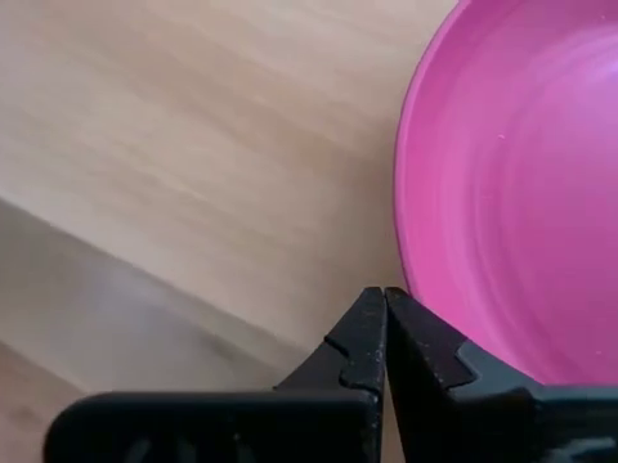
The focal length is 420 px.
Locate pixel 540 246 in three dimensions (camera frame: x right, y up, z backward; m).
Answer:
(0.072, -0.005, -0.124)

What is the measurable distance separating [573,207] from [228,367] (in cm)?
13.9

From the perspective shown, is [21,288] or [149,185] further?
[21,288]

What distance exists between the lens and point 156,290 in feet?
0.60

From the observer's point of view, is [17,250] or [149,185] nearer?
[149,185]

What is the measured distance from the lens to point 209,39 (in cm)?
16.3

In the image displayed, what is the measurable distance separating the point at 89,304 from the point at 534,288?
175mm

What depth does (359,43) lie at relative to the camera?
0.16 meters

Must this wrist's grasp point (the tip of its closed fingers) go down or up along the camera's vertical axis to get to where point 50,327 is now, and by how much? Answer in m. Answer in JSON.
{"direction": "down", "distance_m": 0.022}

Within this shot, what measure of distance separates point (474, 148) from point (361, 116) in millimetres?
43

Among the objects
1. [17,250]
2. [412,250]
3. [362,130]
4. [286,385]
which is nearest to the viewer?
[286,385]

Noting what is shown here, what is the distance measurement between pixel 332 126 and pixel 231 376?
0.10 m

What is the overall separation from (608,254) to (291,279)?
10.0 cm

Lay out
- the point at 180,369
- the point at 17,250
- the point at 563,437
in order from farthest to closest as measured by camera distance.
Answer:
the point at 17,250 → the point at 180,369 → the point at 563,437

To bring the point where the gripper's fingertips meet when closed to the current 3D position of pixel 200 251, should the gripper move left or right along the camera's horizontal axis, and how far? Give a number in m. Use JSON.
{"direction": "left", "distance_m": 0.056}

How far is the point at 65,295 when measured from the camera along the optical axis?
189 mm

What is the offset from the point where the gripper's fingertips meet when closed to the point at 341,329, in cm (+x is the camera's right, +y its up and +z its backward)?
(-1.5, 0.0, 3.0)

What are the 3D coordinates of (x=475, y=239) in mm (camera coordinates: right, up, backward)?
(52, -3, -125)

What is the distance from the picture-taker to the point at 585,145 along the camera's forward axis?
0.412 feet

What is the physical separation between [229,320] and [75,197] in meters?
0.07

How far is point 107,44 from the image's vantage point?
0.549 ft

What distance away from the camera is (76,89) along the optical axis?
0.16 meters

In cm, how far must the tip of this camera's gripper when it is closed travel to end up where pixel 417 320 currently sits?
2.7

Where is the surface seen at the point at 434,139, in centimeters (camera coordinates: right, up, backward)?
(3.8, 2.8, -12.3)

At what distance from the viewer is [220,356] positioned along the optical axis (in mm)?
172

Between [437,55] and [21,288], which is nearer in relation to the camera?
[437,55]

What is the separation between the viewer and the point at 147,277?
0.19 metres
